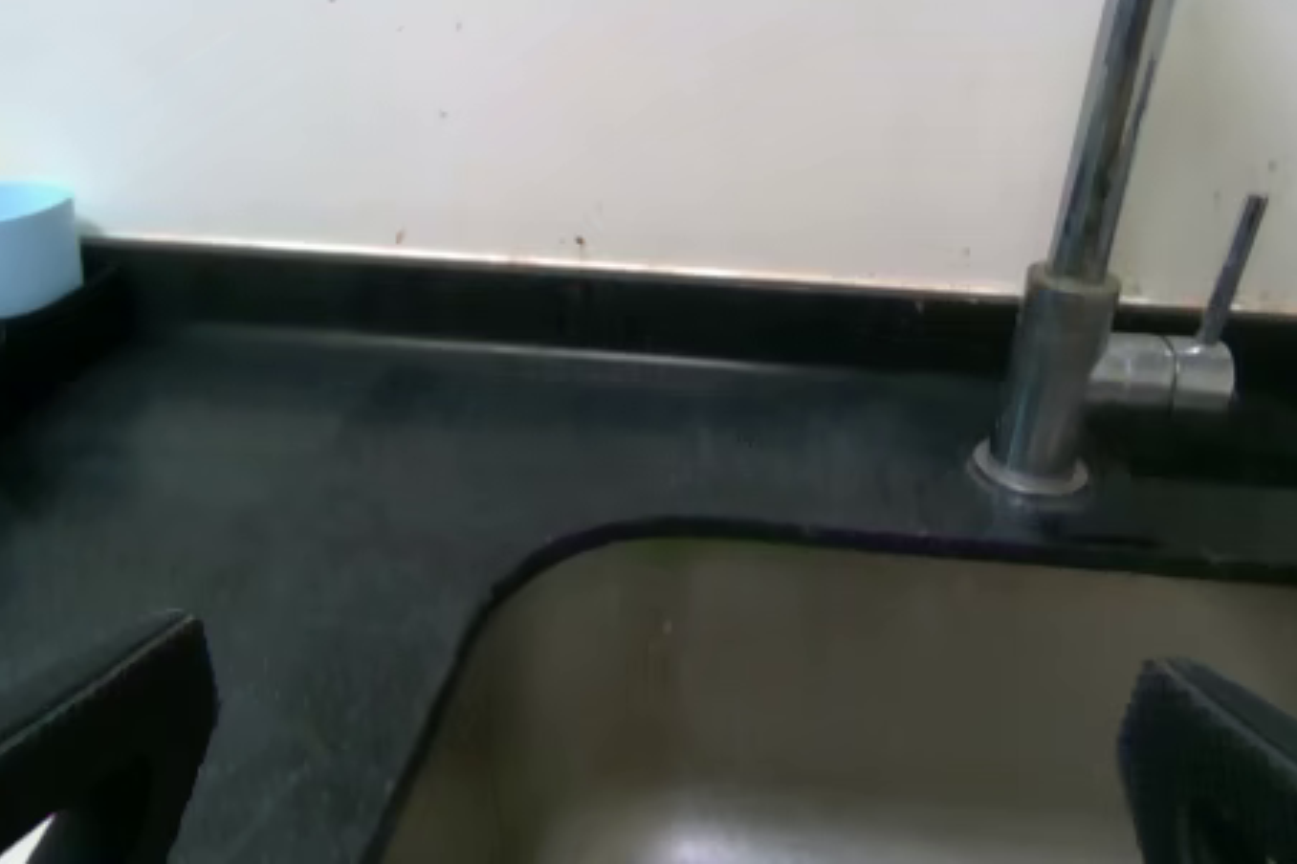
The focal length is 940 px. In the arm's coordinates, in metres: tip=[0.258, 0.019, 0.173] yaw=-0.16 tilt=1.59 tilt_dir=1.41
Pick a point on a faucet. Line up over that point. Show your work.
Faucet: at (1103, 150)
Spot straight below the gripper: below the picture
Offset right in the picture: about 0.158 m
Offset up in the picture: about 0.277 m
Picture right, in the arm's axes = (cos(yaw), sin(yaw)) = (cos(-0.16), sin(-0.16)) = (0.987, -0.159)
Picture up, in the arm's axes = (-sin(yaw), cos(yaw)) = (0.159, 0.987)
Move = offset right * picture right + offset up * picture up = 0.158 * (0.987, -0.159) + 0.277 * (0.159, 0.987) = (0.200, 0.248) m
Goal = tip + move = (0.258, 0.019) + (0.200, 0.248) = (0.458, 0.267) m
Distance to move = sqrt(0.200^2 + 0.248^2) = 0.319 m
Lined up before moving (within 0.02 m)? 0.319 >= 0.02, so no
